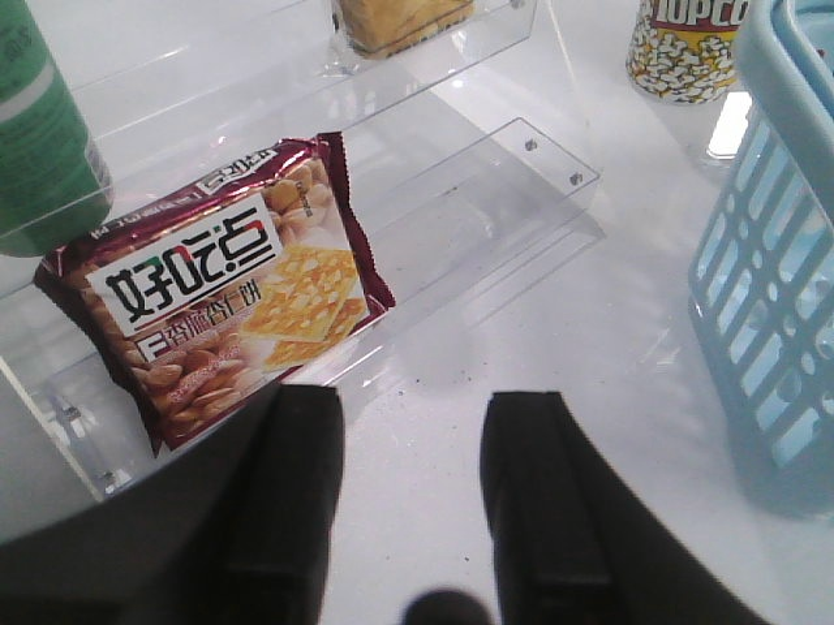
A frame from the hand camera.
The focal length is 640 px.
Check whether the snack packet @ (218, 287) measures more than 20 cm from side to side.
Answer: No.
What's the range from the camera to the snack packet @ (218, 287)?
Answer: Close to 11.5 in.
